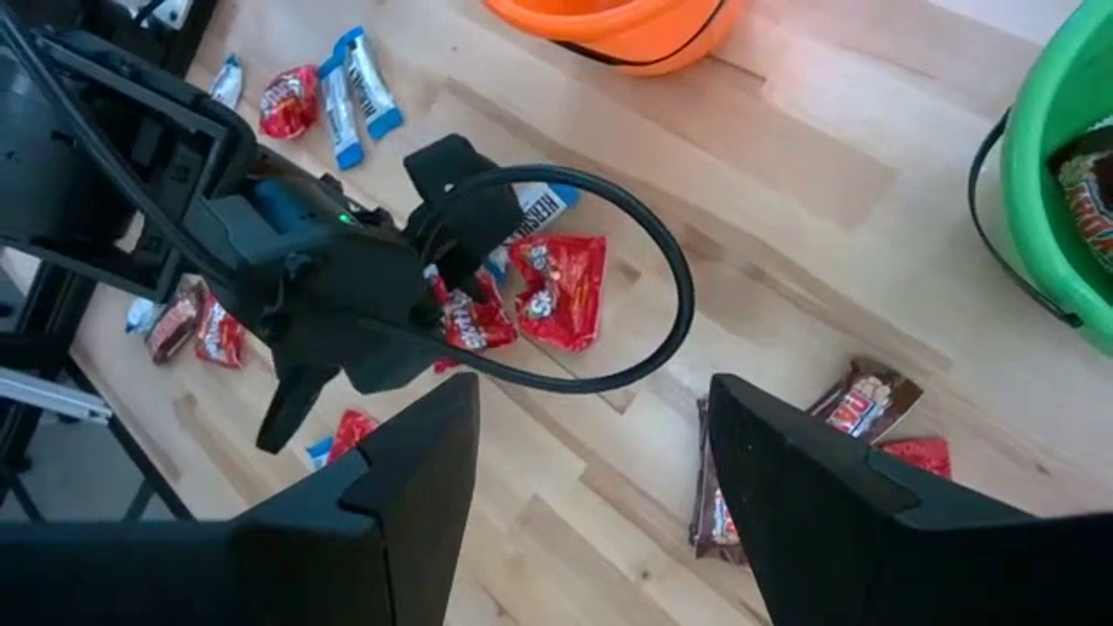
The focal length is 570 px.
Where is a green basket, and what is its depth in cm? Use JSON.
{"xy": [1056, 96], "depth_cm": 20.2}
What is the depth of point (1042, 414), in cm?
29.4
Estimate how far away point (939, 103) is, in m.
0.316
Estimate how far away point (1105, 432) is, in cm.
28.4
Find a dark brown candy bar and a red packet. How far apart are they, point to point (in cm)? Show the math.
Dark brown candy bar: pixel (872, 399), depth ≈ 30.6 cm
Red packet: pixel (559, 261), depth ≈ 39.0 cm
Difference in the image plane ≈ 18.8 cm
Depth difference = 39.0 - 30.6 = 8.4 cm
Straight-line distance = sqrt(difference in the image plane^2 + depth difference^2) = sqrt(18.8^2 + 8.4^2) = 20.6 cm
